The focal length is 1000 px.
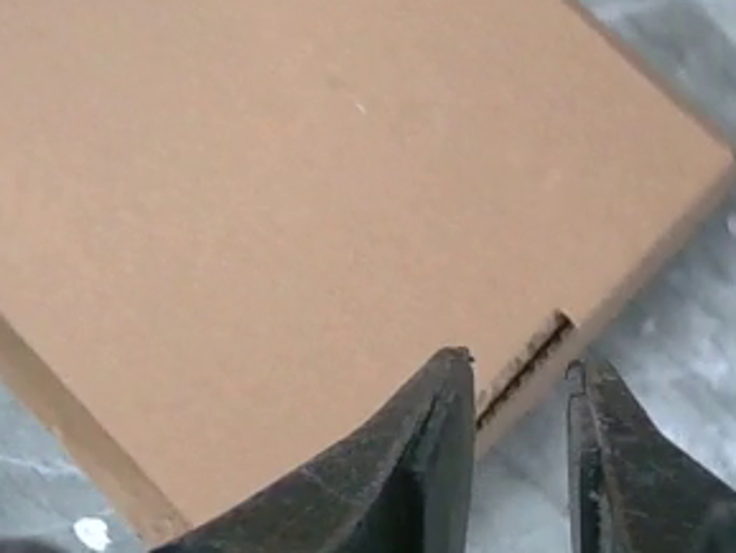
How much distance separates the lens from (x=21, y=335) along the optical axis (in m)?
0.231

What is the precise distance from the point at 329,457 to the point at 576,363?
0.356ft

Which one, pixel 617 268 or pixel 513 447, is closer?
pixel 617 268

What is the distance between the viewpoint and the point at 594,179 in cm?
17.0

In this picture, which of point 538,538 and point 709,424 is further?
point 538,538

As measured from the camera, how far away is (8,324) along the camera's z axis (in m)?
0.234

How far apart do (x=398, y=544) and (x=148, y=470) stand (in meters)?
0.131

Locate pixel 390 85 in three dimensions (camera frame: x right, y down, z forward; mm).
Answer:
(5, -35, 185)

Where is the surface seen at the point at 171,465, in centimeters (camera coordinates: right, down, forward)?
(-3.9, 3.9, 21.8)

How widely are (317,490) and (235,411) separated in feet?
0.369

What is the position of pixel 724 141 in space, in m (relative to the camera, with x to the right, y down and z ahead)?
(0.060, -0.023, 0.161)

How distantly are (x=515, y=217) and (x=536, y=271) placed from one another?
0.033ft

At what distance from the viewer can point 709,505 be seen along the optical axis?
0.277ft

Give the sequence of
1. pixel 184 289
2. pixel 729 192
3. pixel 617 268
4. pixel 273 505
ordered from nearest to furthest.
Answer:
pixel 273 505
pixel 617 268
pixel 729 192
pixel 184 289

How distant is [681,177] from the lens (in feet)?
0.534

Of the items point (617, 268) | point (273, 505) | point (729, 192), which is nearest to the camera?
point (273, 505)

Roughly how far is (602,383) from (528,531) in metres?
0.101

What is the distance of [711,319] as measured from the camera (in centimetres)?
19.5

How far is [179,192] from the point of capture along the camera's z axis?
0.208m

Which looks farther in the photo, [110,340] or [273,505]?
[110,340]

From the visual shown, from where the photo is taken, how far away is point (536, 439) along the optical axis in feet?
0.707

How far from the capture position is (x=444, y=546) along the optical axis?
132 millimetres

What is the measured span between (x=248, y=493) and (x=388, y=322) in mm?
49
